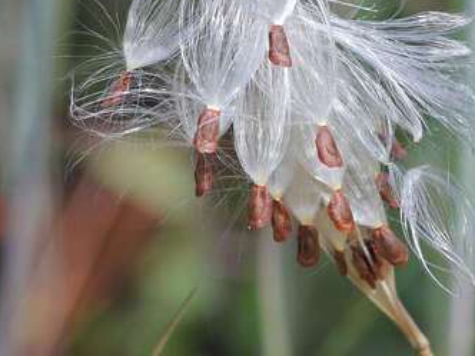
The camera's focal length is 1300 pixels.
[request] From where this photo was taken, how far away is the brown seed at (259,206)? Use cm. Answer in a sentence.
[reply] From where the picture was taken, the brown seed at (259,206) is about 17.5 cm away.
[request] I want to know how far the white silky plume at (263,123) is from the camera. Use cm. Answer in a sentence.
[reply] The white silky plume at (263,123) lies at roughly 18.5 cm from the camera.
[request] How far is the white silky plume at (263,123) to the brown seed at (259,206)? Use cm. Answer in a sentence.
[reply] Between the white silky plume at (263,123) and the brown seed at (259,206), the distance is 1.5 cm.
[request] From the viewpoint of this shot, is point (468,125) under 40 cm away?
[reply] Yes.
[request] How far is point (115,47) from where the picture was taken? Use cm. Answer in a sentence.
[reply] From where the picture was taken, point (115,47) is about 20.0 cm away.
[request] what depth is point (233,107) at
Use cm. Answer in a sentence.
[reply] The camera is separated from point (233,107) by 18.5 cm.
